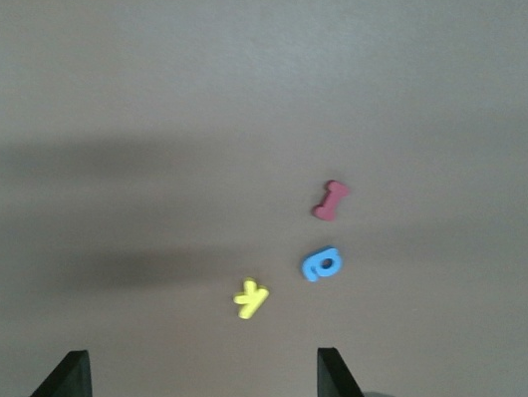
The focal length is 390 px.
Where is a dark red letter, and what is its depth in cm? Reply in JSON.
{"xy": [331, 199], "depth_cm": 31.2}
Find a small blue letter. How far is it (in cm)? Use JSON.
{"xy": [321, 264], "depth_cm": 33.1}
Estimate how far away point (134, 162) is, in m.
0.30
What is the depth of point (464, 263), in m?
0.35
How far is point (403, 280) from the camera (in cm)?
34.7
